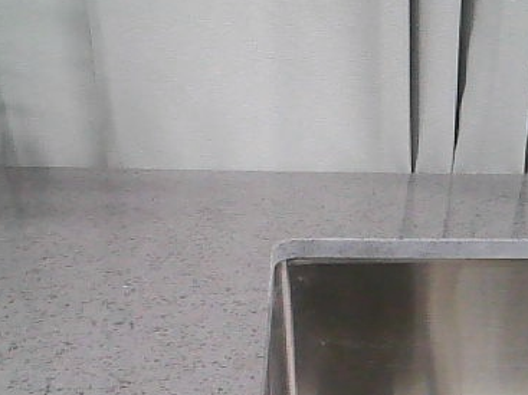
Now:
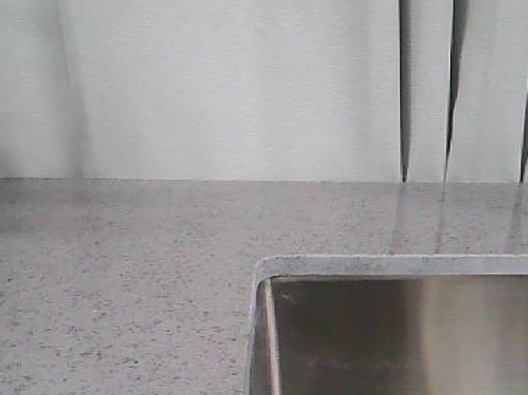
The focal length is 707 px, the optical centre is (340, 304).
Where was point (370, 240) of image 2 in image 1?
[381, 226]
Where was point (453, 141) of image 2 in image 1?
[461, 134]
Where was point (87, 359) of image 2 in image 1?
[120, 328]
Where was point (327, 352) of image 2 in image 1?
[339, 331]
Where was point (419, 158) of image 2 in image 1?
[428, 150]
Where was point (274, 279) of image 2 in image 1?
[289, 261]
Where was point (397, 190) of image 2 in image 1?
[407, 180]
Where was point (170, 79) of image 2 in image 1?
[191, 74]
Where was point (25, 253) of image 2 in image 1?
[57, 235]
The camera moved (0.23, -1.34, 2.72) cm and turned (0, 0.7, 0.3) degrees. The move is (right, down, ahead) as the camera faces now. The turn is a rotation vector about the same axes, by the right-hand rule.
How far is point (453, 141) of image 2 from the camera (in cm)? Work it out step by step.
Match in image 1: (461, 134)
Lens distortion: small
Without the rotation = (461, 134) rotated by (0, -0.7, -0.3) degrees = (451, 134)
Parallax in y = 134 - 141 = -7 px, too small to triangulate
Estimated depth: about 60.1 cm
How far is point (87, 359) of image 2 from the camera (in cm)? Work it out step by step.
Match in image 1: (120, 328)
Lens distortion: small
Without the rotation = (120, 328) rotated by (0, -0.7, -0.3) degrees = (111, 329)
Parallax in y = 329 - 359 = -30 px
Pixels from centre = 329 - 304 = 25 px
Depth = (focal length * move down - pixels from centre * move ahead) / parallax = (707 * (-1.34) - 25 * 2.72) / (-30) = (-947.38 - 68) / (-30) = -1015.38 / (-30) = 33.8 cm
